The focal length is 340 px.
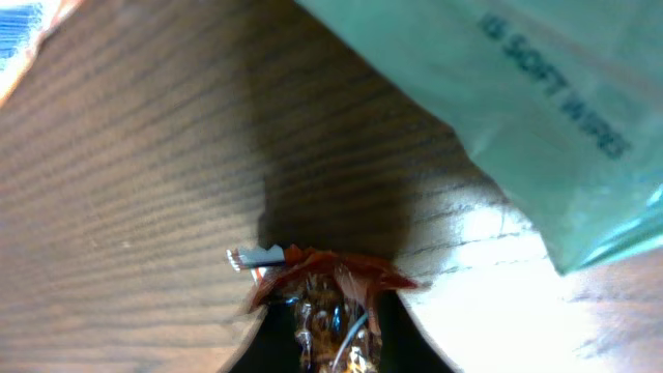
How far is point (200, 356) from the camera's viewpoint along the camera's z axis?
133 millimetres

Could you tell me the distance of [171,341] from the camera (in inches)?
5.22

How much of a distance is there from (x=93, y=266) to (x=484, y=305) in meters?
0.131

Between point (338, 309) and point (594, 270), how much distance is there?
62 millimetres

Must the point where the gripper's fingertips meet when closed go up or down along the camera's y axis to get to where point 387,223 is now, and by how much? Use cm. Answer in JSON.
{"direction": "up", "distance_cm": 2.5}

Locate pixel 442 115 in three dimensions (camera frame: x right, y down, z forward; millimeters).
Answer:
(24, -14, 69)

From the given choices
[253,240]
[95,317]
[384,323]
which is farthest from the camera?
[95,317]

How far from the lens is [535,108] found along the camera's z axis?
63 mm

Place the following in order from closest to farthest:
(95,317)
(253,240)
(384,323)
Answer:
(384,323), (253,240), (95,317)

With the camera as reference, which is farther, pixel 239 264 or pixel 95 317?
pixel 95 317

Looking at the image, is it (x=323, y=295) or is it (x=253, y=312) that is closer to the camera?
(x=323, y=295)

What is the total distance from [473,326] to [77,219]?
5.08 inches

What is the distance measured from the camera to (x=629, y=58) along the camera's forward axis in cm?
5.7

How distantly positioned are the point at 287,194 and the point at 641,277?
86 millimetres

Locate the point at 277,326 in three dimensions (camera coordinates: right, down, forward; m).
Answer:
(-0.011, 0.029, 0.069)

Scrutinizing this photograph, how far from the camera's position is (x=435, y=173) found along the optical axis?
7.6 cm

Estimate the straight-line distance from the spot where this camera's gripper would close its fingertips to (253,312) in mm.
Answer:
32

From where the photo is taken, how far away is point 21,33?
82 millimetres

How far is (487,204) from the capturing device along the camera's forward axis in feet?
0.253

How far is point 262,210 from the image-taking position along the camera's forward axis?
0.301 ft

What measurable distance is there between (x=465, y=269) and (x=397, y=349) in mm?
35

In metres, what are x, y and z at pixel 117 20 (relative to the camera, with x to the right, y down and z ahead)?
(-0.048, -0.037, 0.075)

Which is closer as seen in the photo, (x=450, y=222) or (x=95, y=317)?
(x=450, y=222)

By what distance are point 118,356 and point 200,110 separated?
0.431 feet

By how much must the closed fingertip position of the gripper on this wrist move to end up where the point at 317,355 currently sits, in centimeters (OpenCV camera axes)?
(-0.3, 0.9, -1.0)

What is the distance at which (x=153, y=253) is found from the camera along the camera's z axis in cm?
11.0

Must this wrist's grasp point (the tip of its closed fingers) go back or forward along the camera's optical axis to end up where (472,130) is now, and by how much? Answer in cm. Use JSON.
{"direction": "back", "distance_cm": 2.6}
